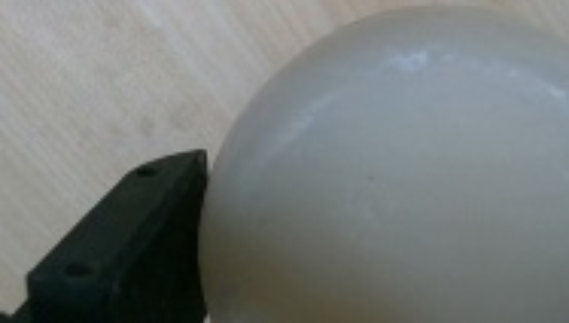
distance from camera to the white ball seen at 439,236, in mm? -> Looks like 77 millimeters.
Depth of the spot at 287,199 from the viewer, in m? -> Roughly 0.079 meters.
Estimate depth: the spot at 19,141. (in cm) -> Its depth is about 19.6 centimeters.
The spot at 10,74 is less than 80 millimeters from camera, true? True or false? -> false
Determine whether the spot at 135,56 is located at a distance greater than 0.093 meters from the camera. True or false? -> true
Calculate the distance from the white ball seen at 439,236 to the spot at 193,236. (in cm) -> 3.4 centimeters or so.
